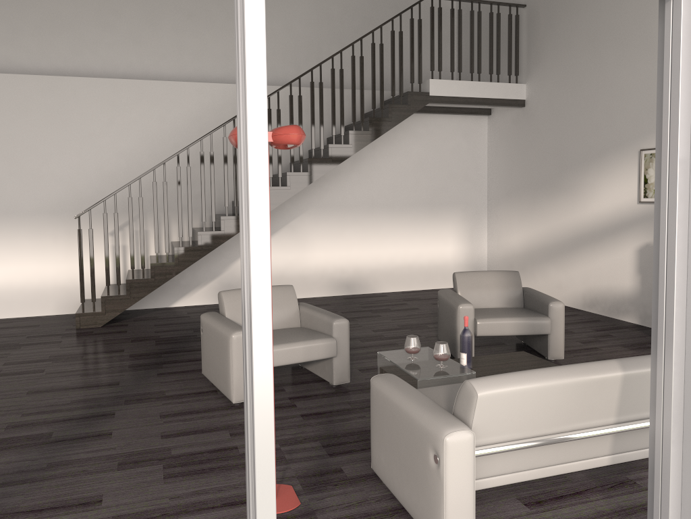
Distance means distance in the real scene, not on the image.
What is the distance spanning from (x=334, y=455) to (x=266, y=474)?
187 cm

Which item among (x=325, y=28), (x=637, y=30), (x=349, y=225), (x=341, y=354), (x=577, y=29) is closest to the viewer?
(x=341, y=354)

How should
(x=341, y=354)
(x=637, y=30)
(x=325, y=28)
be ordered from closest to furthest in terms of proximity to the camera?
(x=341, y=354) < (x=637, y=30) < (x=325, y=28)

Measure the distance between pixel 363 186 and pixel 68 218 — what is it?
13.2 ft

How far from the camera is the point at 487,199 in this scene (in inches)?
373

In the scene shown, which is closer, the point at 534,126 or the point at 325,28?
the point at 534,126

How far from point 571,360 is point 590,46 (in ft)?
13.2

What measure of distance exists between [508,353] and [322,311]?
4.84 ft

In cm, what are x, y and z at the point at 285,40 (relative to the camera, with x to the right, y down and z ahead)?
(-93, -305, 933)

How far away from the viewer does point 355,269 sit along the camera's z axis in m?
8.87

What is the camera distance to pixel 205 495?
9.73 feet

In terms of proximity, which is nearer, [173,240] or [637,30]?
[637,30]

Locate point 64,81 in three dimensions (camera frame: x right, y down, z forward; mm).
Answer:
(-3520, -1937, 7490)

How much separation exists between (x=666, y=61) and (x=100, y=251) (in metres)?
7.11

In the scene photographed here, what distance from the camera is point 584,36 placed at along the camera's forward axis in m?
7.28

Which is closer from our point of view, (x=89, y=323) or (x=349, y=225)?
(x=89, y=323)

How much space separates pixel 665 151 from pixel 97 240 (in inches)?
278

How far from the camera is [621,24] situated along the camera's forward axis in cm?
672

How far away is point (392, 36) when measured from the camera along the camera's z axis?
306 inches

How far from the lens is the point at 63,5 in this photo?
27.3 ft

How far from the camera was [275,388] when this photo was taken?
458 centimetres

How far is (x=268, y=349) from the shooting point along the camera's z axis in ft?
5.31

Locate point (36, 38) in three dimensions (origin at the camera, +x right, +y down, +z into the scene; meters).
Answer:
(-4.27, -2.72, 8.24)
